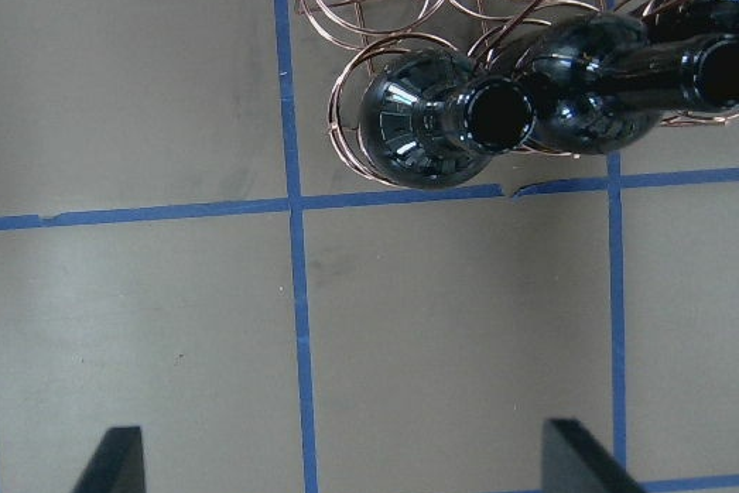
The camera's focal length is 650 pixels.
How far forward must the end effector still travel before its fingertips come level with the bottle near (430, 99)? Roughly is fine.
roughly 15 centimetres
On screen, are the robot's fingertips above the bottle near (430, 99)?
no
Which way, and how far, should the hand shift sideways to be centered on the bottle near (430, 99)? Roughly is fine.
5 centimetres right
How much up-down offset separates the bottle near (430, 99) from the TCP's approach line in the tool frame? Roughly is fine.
9 centimetres up
